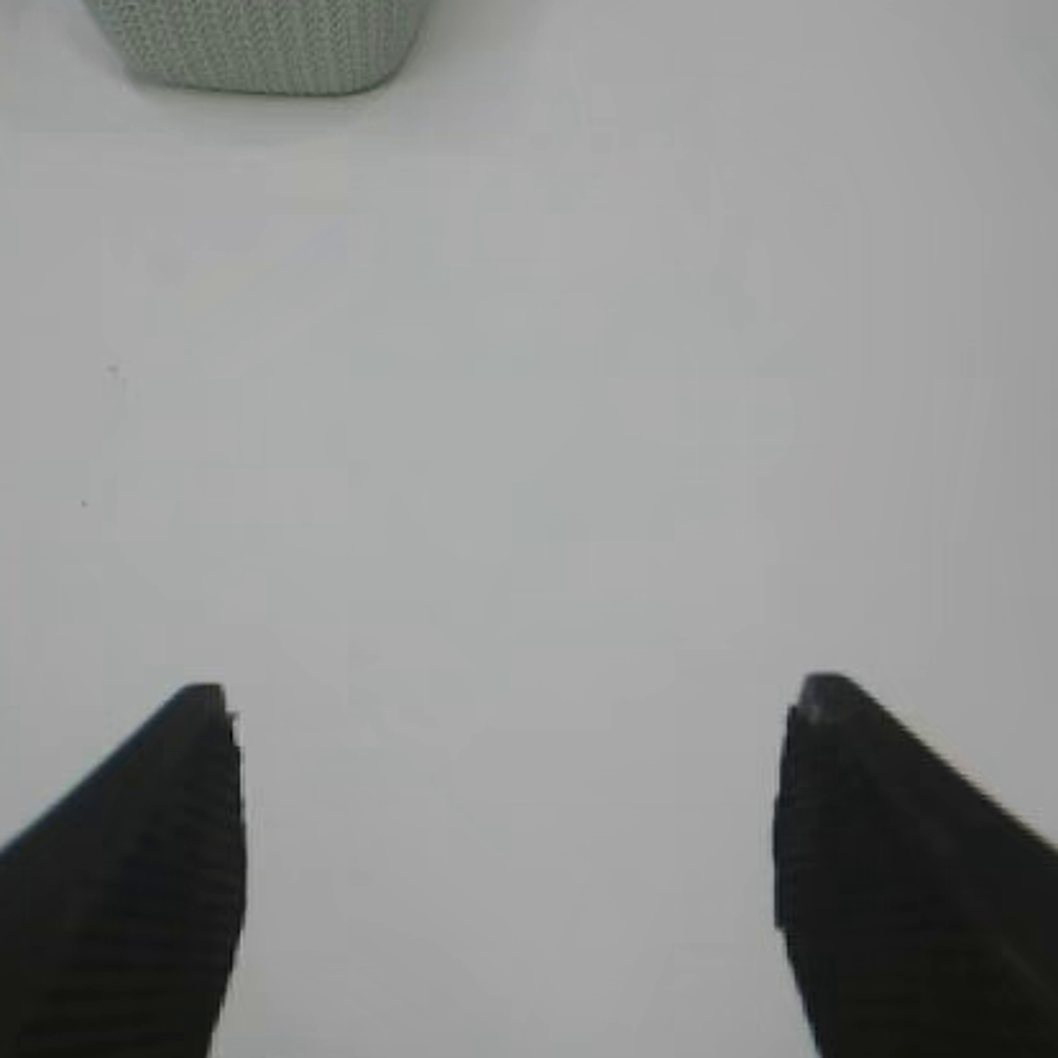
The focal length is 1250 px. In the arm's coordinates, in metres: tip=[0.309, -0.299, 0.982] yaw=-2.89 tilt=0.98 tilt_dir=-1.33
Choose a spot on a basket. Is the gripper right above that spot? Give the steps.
Basket: at (259, 3)
Going straight down, the gripper lands at: (478, 1033)
Gap right in the image ≈ -0.082 m
Gap up in the image ≈ 0.356 m
Image right, in the arm's axes = (cos(yaw), sin(yaw)) = (cos(-2.89), sin(-2.89)) = (-0.969, -0.249)
Image up, in the arm's axes = (-sin(yaw), cos(yaw)) = (0.249, -0.969)
Move = gap right * image right + gap up * image up = -0.082 * (-0.969, -0.249) + 0.356 * (0.249, -0.969) = (0.168, -0.325) m
Target = tip + move = (0.309, -0.299) + (0.168, -0.325) = (0.477, -0.624) m
Distance to move = sqrt(0.168^2 + (-0.325)^2) = 0.366 m
Lined up (within 0.02 m)? 0.366 >= 0.02, so no
